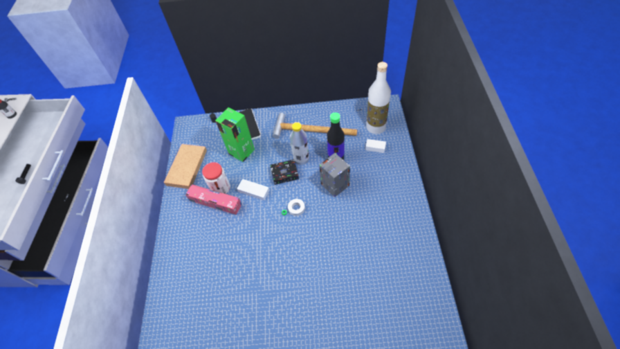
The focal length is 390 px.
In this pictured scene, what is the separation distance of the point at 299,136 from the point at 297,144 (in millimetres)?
31

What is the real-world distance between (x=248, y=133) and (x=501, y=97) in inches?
70.14

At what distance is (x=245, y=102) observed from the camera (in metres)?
2.086

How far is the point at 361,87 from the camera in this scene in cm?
205.4

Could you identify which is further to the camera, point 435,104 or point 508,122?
point 435,104

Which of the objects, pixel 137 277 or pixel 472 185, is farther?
pixel 137 277

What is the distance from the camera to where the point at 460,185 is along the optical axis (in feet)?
3.450

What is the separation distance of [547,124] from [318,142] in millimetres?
1589

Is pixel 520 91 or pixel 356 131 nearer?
pixel 356 131

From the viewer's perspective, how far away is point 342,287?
1185 millimetres

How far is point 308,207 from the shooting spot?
1.346 metres

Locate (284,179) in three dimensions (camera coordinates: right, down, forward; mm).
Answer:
(-89, 18, 1392)

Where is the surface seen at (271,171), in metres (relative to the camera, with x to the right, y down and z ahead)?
(-0.137, -0.011, 1.406)

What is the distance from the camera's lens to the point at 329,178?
129.0 cm

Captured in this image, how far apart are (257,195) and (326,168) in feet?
0.881

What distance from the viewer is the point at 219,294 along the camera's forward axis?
3.935 ft

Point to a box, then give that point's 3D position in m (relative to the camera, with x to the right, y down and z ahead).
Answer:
[376, 145], at (0.241, -0.105, 1.439)

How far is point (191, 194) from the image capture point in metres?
1.356
